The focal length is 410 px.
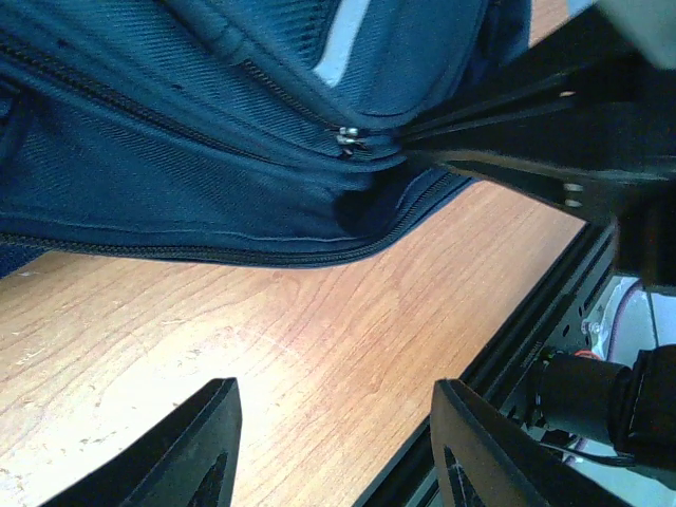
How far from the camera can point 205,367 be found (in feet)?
0.595

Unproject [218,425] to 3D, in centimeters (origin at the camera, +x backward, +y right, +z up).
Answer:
(-7.9, -2.2, -3.3)

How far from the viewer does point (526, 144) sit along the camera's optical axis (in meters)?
0.123

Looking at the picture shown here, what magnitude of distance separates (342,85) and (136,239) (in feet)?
0.259

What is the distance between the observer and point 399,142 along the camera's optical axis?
0.166 m

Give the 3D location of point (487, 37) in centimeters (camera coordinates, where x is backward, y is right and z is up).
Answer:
(-21.3, 8.0, 11.3)

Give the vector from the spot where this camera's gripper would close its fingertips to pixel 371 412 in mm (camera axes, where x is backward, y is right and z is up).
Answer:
(-148, 21, -58)

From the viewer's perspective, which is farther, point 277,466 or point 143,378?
point 277,466

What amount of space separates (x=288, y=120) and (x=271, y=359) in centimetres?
11.5

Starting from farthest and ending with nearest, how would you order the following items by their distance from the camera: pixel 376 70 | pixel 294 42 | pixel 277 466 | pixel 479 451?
pixel 277 466 → pixel 376 70 → pixel 294 42 → pixel 479 451

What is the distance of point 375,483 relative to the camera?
24.5 centimetres

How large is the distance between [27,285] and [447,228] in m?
0.238

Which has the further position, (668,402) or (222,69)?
(668,402)

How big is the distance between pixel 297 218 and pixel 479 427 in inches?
4.23

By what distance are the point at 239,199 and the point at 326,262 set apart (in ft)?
0.134

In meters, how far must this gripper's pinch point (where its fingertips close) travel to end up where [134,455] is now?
0.047

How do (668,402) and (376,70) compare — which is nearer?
(376,70)

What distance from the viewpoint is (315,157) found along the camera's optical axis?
155mm

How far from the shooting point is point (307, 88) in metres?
0.126

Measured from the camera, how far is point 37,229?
0.106 m

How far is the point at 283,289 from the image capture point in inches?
8.13

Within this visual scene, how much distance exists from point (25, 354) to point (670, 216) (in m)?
0.217

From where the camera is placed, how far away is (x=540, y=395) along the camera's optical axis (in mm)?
336

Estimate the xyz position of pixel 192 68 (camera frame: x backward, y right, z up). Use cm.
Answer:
(-11.4, -3.9, 5.2)

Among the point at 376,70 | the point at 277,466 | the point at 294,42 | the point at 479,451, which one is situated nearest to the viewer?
the point at 479,451

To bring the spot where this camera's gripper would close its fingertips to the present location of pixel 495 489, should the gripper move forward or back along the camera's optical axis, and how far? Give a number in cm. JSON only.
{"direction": "back", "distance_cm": 3.4}

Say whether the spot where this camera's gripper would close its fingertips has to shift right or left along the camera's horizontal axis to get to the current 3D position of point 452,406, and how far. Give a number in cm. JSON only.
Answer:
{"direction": "right", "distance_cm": 2.2}
